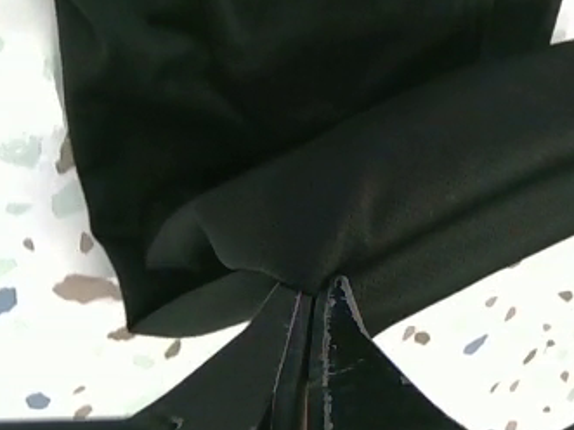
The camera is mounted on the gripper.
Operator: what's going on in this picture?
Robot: a gripper is pinching a piece of dark fabric that's lying on a white surface with multicoloured speckles.
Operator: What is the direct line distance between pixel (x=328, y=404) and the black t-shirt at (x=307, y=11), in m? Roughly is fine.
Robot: 0.20
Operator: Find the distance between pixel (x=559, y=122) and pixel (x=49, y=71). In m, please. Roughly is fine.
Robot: 0.16
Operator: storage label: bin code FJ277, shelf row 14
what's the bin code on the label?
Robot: the bin code is FJ277.
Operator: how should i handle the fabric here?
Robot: pinch it gently and lift slowly
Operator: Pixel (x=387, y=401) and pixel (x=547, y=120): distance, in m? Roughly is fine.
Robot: 0.12
